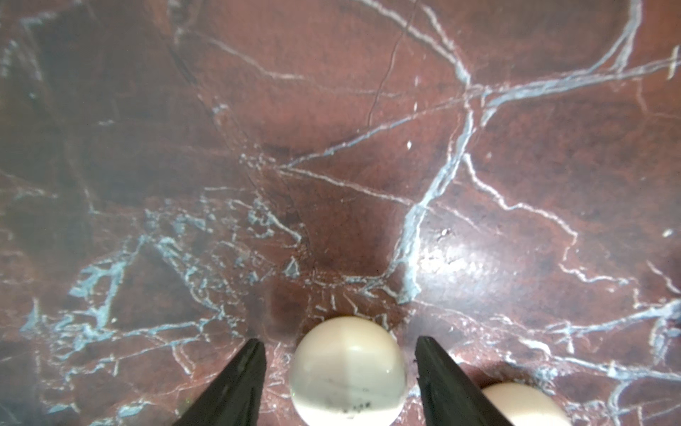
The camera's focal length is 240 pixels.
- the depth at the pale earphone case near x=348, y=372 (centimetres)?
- around 8.9 centimeters
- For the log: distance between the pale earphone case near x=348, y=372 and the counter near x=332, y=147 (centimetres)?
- around 7.9 centimeters
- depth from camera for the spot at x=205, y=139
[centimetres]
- around 8.8 centimeters
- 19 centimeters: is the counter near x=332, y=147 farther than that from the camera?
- nope
